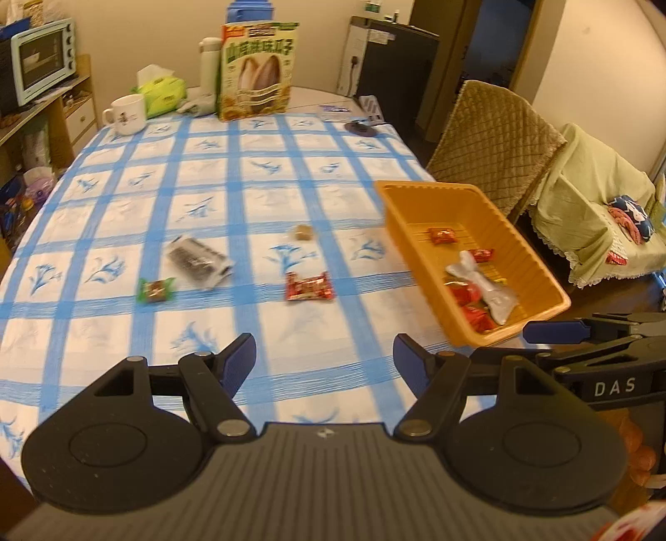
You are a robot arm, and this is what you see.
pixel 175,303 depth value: 320 millimeters.
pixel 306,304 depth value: 351 millimeters.
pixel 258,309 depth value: 336 millimeters.
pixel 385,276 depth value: 401 millimeters.
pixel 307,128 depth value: 694 millimeters.
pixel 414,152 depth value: 2520 millimeters.
